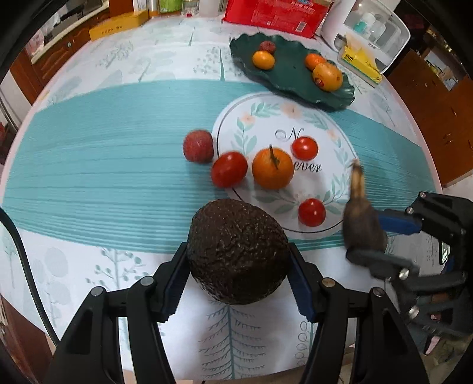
Prompt: What's the grasp width for the mandarin? A rough figure will do.
Response: about 4 cm

Prompt: Please give distance of the green leaf-shaped plate located at (289, 79) from the red lychee located at (198, 146). A rough figure will do.
Response: about 21 cm

Prompt: Give the depth of the green leaf-shaped plate relative to the camera. A rough figure will do.
Response: about 24 cm

